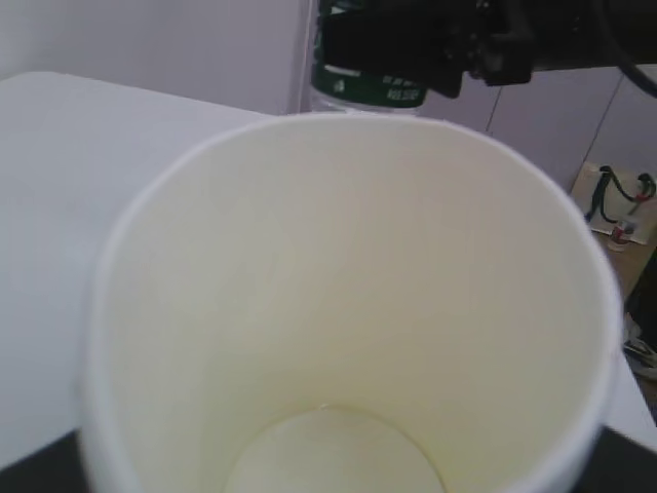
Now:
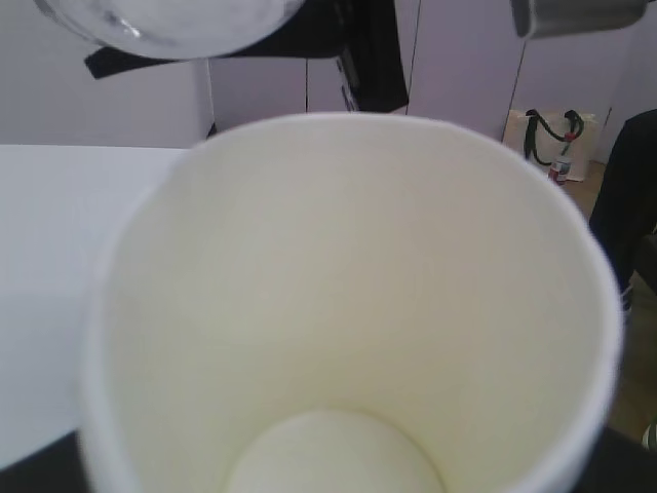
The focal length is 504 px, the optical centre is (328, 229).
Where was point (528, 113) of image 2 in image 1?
[602, 169]
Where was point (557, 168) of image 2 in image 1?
[622, 227]
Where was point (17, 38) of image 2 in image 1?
[174, 20]
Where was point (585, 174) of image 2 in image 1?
[648, 239]
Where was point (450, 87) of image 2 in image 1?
[528, 130]
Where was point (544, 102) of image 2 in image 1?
[620, 160]
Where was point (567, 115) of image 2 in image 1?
[640, 178]
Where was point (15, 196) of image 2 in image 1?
[200, 136]
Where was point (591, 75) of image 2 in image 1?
out of view
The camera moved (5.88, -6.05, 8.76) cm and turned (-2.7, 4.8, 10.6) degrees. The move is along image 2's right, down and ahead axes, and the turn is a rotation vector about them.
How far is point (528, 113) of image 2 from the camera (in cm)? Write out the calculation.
Same point in image 1: (602, 169)
Lens distortion: small
With the camera's turn undone = (602, 169) rotated by (2.7, -4.8, -10.6) degrees = (535, 104)
Parallax in y = 104 − 113 = -9 px, too small to triangulate
Estimated depth ≈ 201.8 cm
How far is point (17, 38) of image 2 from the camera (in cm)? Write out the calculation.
Same point in image 1: (174, 20)
Lens distortion: small
With the camera's turn undone = (174, 20) rotated by (2.7, -4.8, -10.6) degrees = (82, 22)
Parallax in x = 82 − 17 = 65 px
Pixels from centre = 82 − 328 = -246 px
Depth = (focal length × move right − pixels from centre × move ahead) / parallax = (504 × 5.88 − (-246) × 8.76) / 65 = (2963.52 − (-2154.96)) / 65 = 5118.48 / 65 = 78.7 cm
